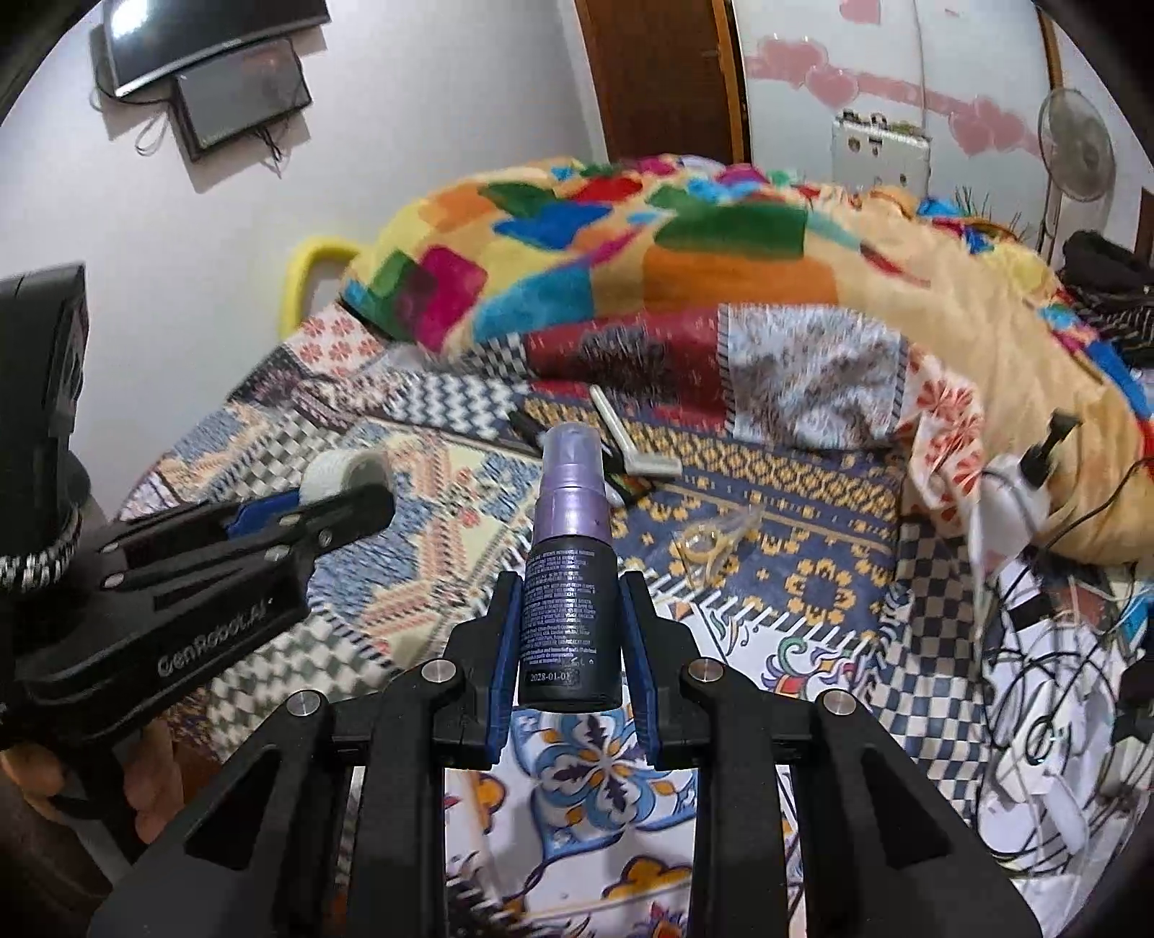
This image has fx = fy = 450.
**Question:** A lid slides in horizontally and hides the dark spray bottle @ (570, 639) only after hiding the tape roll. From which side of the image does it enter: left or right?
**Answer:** left

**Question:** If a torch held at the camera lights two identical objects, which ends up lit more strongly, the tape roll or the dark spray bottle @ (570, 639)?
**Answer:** the dark spray bottle

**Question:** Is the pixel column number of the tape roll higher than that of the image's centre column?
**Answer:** no

